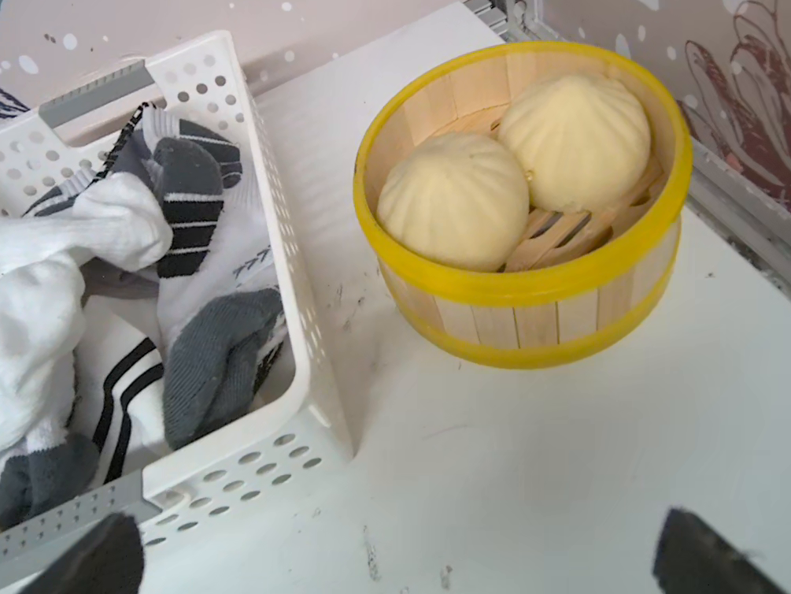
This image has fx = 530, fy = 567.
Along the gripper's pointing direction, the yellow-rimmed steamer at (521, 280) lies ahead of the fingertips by 12.0 cm.
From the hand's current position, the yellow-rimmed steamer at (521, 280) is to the right.
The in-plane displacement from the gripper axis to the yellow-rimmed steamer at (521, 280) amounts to 4.9 cm to the right and 2.1 cm down.
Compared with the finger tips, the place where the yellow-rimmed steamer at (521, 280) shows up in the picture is higher.
